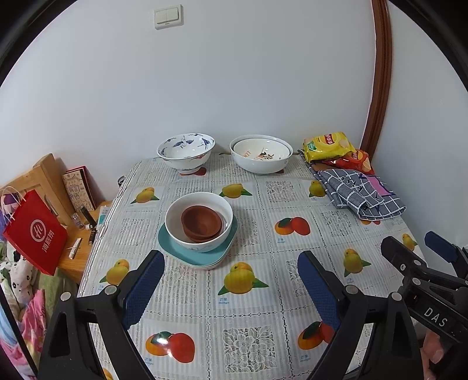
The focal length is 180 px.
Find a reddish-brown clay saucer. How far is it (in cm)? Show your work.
Pixel: (202, 223)
Opposite edges: (182, 224), (221, 220)
Size in pixels = sqrt((221 - 182)^2 + (224 - 220)^2) = 39 px
Actual size: about 7.1 cm
Distance = focal length * actual size / size in pixels = 180 * 7.1 / 39 = 32.8 cm
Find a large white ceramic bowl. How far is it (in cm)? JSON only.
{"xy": [208, 199], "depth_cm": 35.5}
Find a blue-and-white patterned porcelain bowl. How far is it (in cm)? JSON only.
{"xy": [184, 152], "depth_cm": 58.8}
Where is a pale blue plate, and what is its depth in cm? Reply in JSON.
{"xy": [195, 259], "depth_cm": 30.8}
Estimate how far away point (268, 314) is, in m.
0.250
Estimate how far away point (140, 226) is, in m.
0.387
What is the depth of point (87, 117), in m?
0.474
